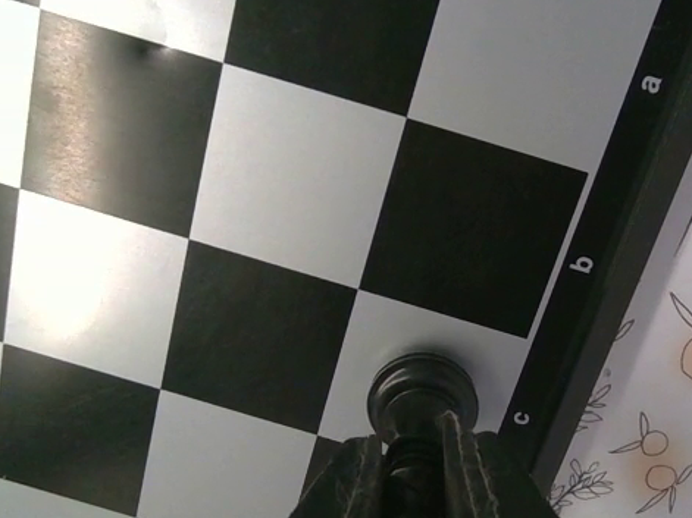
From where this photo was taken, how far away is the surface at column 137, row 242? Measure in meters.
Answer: 0.118 meters.
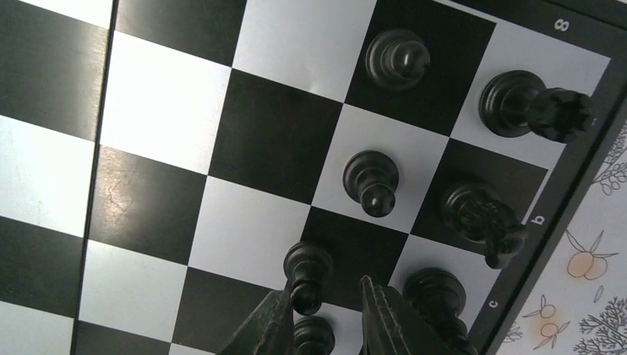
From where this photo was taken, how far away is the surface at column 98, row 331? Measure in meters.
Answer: 0.126 meters.
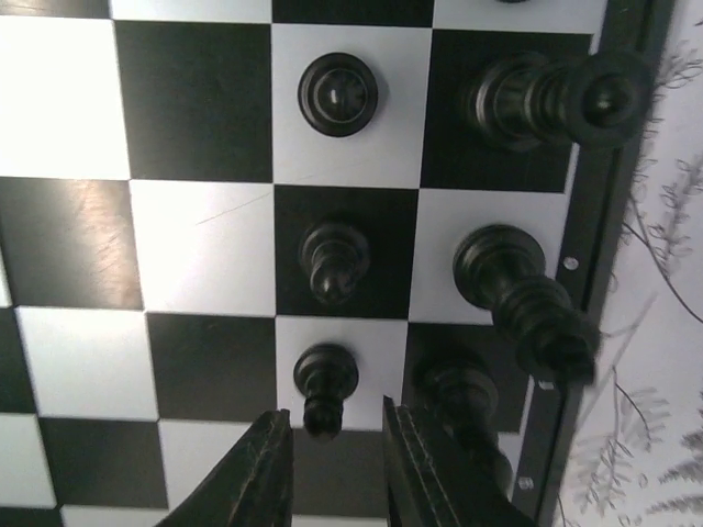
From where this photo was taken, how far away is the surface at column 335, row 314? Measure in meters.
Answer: 0.112 meters.
